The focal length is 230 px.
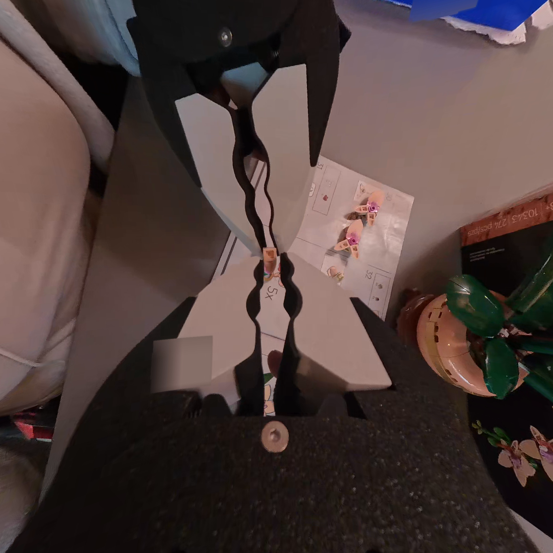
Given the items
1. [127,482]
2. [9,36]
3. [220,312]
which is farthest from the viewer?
[9,36]

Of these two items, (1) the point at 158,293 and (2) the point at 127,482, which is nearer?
(2) the point at 127,482

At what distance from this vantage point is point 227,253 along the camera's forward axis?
0.736 ft

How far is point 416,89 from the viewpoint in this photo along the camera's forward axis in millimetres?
291

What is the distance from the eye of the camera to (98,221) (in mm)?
211

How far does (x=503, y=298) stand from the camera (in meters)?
0.181

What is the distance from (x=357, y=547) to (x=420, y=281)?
0.858 feet

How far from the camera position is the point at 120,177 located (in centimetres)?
22.0

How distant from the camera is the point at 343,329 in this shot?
0.080 metres

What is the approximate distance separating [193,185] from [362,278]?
194mm

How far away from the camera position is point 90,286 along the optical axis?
7.92 inches

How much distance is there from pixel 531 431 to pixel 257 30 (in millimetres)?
320

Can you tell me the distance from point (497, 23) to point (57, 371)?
67.5cm

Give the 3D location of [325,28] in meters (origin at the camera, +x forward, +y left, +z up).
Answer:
(0.094, -0.020, 0.101)

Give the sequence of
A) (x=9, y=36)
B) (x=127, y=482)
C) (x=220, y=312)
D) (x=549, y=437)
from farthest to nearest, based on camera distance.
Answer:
(x=549, y=437), (x=9, y=36), (x=220, y=312), (x=127, y=482)

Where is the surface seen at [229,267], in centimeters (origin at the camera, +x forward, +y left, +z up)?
(22.2, 4.5, 0.9)

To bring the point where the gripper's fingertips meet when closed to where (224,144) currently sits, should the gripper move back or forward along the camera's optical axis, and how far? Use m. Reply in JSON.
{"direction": "back", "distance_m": 0.026}

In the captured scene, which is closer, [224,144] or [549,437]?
[224,144]

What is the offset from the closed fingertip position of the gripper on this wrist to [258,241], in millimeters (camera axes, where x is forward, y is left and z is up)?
(-3, 9, 11)

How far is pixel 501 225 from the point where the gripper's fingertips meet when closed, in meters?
0.238

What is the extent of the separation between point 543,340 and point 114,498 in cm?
22.1

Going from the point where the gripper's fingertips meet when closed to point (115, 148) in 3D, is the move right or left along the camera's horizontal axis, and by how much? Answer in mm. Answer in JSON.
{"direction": "left", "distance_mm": 153}

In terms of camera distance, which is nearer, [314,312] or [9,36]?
[314,312]

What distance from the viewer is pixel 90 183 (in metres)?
0.220

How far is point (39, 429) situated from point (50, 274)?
22.2cm

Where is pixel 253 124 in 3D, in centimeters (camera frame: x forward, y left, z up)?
(11.2, 1.1, 7.4)

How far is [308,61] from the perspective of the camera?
0.326ft
